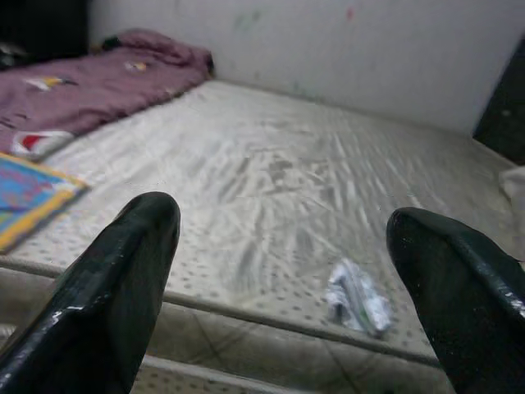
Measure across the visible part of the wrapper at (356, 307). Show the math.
Physical span ≈ 6.2 cm
Edge pixels: (349, 327), (370, 276)
Span in pixels = √((370 - 349)² + (327 - 276)²) = 55 px
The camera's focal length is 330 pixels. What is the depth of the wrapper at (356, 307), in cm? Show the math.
Depth = focal length · physical span / span in pixels = 330 · 6.2 / 55 = 37.2 cm
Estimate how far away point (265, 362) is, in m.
0.35
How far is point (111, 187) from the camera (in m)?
0.53
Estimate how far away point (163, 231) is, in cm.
8.8
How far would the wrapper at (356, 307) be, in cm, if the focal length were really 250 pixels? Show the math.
Depth = focal length · physical span / span in pixels = 250 · 6.2 / 55 = 28.2 cm
